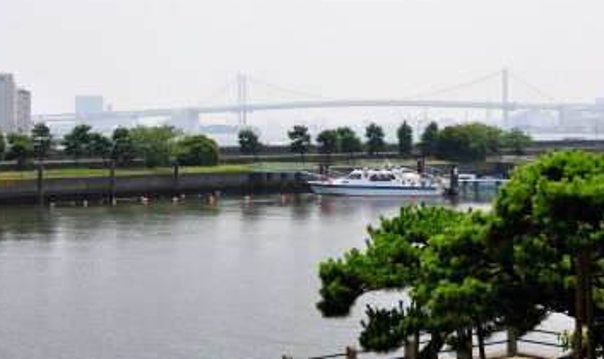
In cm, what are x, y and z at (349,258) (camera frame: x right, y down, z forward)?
(106, 176, 2194)

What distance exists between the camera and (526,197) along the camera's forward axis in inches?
742

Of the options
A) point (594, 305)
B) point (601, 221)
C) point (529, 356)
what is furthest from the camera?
point (529, 356)

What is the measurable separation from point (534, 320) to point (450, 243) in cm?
227

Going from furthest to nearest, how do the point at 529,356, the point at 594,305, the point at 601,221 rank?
the point at 529,356
the point at 594,305
the point at 601,221

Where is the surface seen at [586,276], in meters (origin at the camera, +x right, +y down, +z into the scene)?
(5.33, 1.81, 18.60)

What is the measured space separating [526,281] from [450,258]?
5.32 ft

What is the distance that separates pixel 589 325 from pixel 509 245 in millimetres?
2081

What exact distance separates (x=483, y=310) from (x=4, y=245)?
4948 cm

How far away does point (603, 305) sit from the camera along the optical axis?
21532 mm

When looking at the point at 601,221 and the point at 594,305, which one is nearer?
the point at 601,221

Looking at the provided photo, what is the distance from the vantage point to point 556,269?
19647 mm

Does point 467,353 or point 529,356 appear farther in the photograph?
point 529,356

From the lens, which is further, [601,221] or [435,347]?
[435,347]

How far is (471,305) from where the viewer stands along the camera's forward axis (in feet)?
63.5

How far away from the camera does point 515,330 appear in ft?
65.0

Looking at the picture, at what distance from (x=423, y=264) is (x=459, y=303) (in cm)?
135

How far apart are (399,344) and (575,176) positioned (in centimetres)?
572

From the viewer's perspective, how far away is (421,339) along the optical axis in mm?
36217

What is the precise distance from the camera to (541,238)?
1889cm

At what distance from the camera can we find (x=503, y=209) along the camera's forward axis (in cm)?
1917

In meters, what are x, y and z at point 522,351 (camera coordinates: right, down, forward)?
(6.95, 5.42, 31.23)

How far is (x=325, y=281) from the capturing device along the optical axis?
22.1 m
